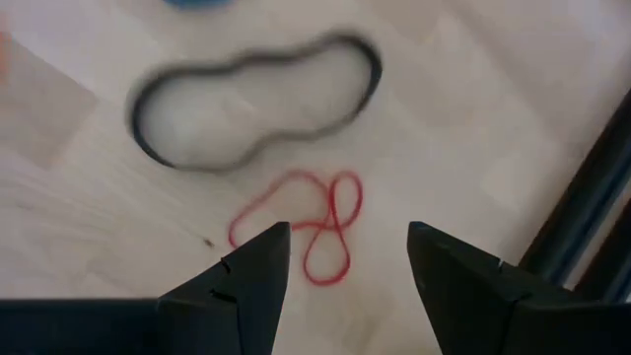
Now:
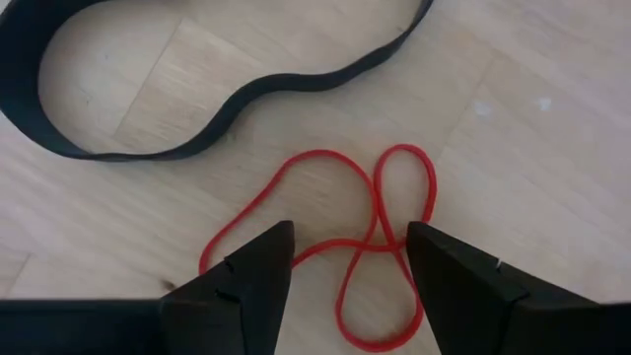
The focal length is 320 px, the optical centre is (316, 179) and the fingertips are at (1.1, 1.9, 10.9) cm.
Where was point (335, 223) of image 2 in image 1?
[306, 212]
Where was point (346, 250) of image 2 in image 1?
[312, 228]
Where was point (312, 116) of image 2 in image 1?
[298, 153]
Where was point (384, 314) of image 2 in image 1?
[329, 264]
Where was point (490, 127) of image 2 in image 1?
[392, 167]
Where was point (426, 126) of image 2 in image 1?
[360, 165]
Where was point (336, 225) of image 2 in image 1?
[307, 213]
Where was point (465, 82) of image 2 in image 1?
[383, 140]
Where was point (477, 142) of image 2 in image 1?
[385, 175]
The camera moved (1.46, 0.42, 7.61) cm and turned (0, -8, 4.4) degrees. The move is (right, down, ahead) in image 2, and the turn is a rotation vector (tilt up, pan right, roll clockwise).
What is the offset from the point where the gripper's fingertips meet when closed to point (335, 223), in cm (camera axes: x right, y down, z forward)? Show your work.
In image 1: (306, 212)
Lens distortion: small
Corrected for the turn = (306, 212) rotated by (0, 8, -4.4) degrees = (353, 211)
Shift in x = 353 − 335 = 18 px
Pixels from centre = 353 − 316 = 37 px
Depth = (focal length × move right − pixels from centre × move ahead) / shift = (320 × 1.46 − 37 × 7.61) / 18 = (467.2 − 281.57) / 18 = 185.63 / 18 = 10.3 cm
Right of the camera = (x − centre x) × depth / focal length = (335 − 316) × 10.3 / 320 = 0.6 cm
Down from the camera = (y − centre y) × depth / focal length = (223 − 179) × 10.3 / 320 = 1.4 cm
From the fingertips = (right, down, depth) − fingertips = (0.6, 1.4, 10.3) − (1.1, 1.9, 10.9) = (-0.5, -0.5, -0.6) cm
Would closing now pinch that exact spot? yes
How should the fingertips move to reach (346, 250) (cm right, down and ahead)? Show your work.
In image 1: (312, 228)
Lens distortion: small
Corrected for the turn = (312, 228) rotated by (0, 8, -4.4) degrees = (361, 227)
Shift in y = 227 − 250 = -23 px
Pixels from centre = 227 − 179 = 48 px
Depth = (focal length × move down − pixels from centre × move ahead) / shift = (320 × 0.42 − 48 × 7.61) / (-23) = (134.4 − 365.28) / (-23) = -230.88 / (-23) = 10.0 cm
Right of the camera = (x − centre x) × depth / focal length = (346 − 316) × 10.0 / 320 = 0.9 cm
Down from the camera = (y − centre y) × depth / focal length = (250 − 179) × 10.0 / 320 = 2.2 cm
From the fingertips = (right, down, depth) − fingertips = (0.9, 2.2, 10.0) − (1.1, 1.9, 10.9) = (-0.2, 0.3, -0.9) cm
Would closing now pinch that exact spot? yes
